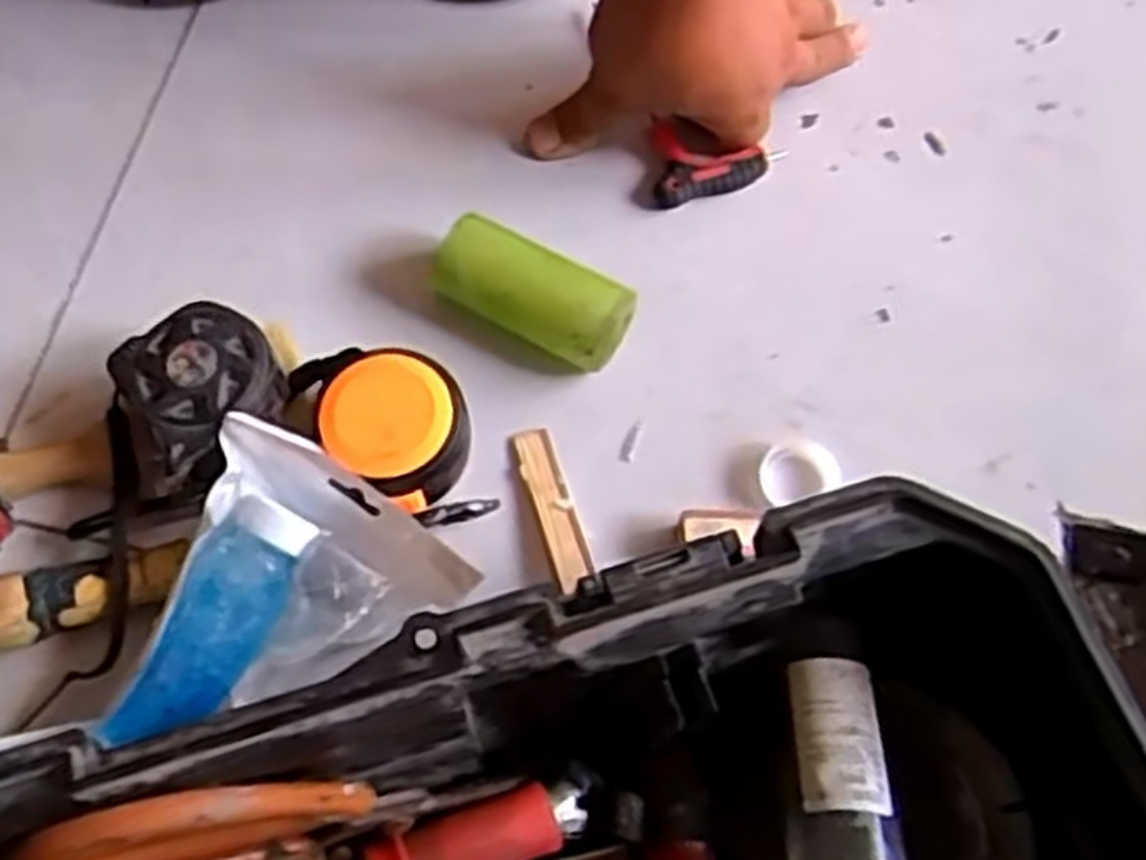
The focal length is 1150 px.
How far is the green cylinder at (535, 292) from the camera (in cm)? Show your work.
Opposite edges: (435, 248), (621, 342)
True size ≈ 9.5 cm
Apparent size = sqrt((621 - 435)^2 + (342 - 248)^2) = 208 px
Distance from the camera = focal length * true size / apparent size = 1150 * 9.5 / 208 = 52.5 cm
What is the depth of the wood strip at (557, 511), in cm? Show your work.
Opposite edges: (524, 429), (577, 587)
True size ≈ 7.1 cm
Apparent size = sqrt((577 - 524)^2 + (587 - 429)^2) = 167 px
Distance from the camera = focal length * true size / apparent size = 1150 * 7.1 / 167 = 48.9 cm
